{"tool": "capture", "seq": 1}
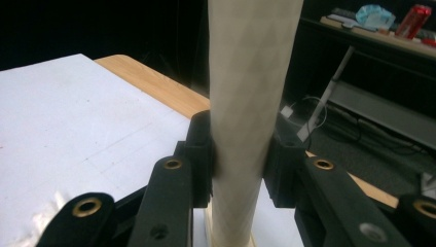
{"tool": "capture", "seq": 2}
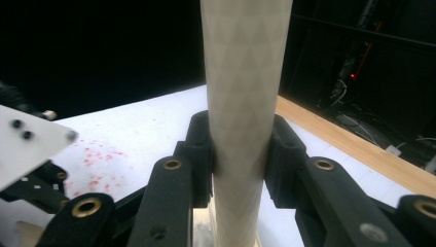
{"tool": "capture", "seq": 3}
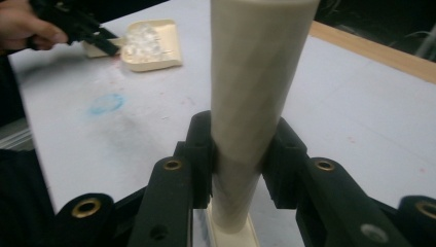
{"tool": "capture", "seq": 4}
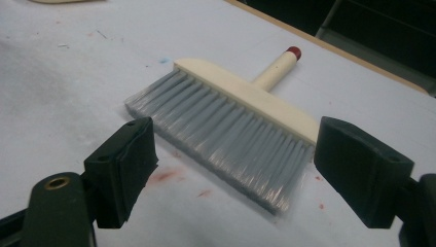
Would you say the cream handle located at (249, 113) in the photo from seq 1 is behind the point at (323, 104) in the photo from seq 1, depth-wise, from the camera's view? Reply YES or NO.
NO
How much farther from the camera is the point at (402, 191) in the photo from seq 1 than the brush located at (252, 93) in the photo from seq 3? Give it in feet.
3.9 feet
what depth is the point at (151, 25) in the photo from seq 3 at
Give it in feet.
Approximately 1.6 feet
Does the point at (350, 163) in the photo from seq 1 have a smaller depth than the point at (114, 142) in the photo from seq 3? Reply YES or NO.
NO
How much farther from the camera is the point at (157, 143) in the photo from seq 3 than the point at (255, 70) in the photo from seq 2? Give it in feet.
0.7 feet
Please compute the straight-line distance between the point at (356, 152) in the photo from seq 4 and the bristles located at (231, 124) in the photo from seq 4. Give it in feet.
Approximately 0.4 feet
